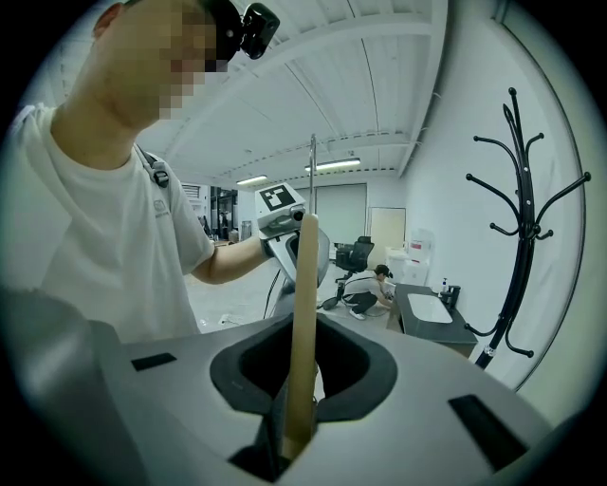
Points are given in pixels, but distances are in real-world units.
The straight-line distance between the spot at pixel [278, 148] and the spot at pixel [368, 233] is three hundred thirty-two centimetres.
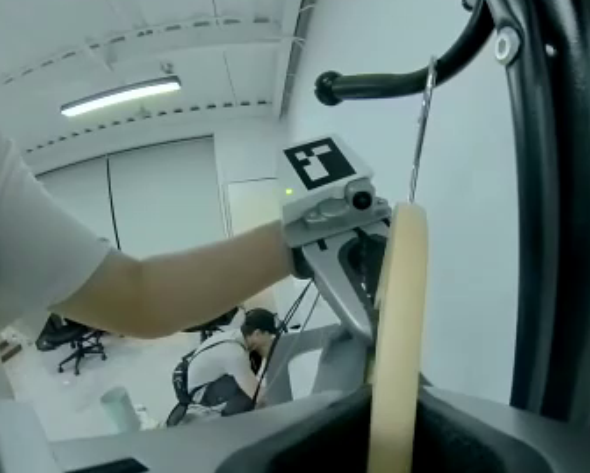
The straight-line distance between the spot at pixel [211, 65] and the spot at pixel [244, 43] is ninety-two centimetres.
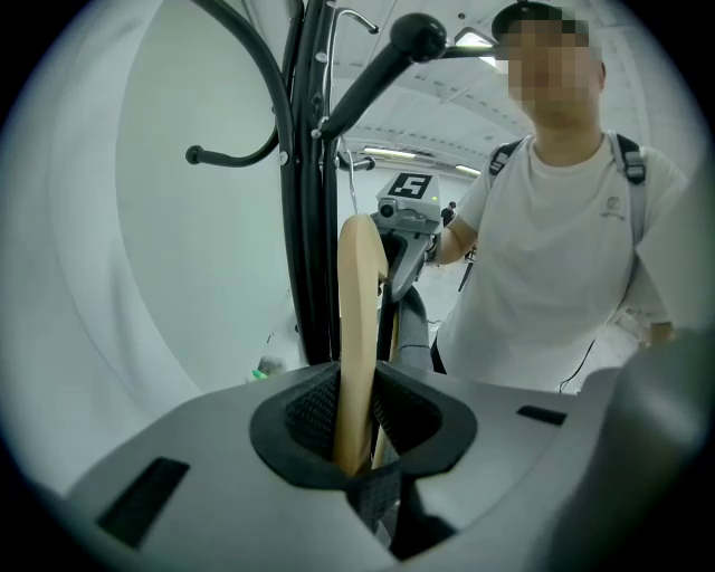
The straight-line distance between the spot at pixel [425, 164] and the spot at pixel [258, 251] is five hundred sixty-two centimetres.
